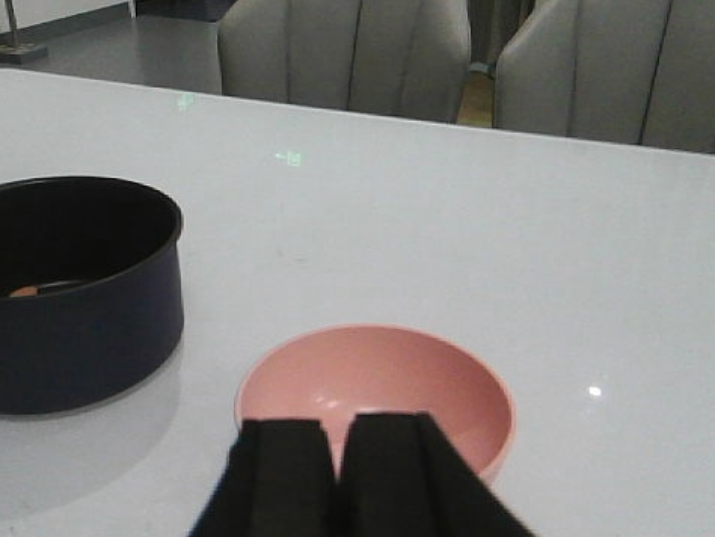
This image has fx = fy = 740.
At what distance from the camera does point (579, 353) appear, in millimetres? It's about 505 millimetres away.
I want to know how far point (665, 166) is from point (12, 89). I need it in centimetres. The distance is about 84.0 centimetres.
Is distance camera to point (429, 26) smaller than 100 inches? Yes
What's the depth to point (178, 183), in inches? The depth is 29.1 inches.
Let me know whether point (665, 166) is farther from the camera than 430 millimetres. Yes
